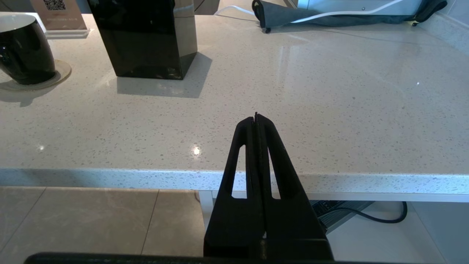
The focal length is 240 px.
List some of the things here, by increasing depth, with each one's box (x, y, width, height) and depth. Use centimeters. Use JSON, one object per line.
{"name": "black mug", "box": [0, 14, 56, 71], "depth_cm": 38.7}
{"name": "black glossy box", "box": [88, 0, 109, 80], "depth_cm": 39.8}
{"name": "round beige coaster", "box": [0, 59, 71, 32], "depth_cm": 46.3}

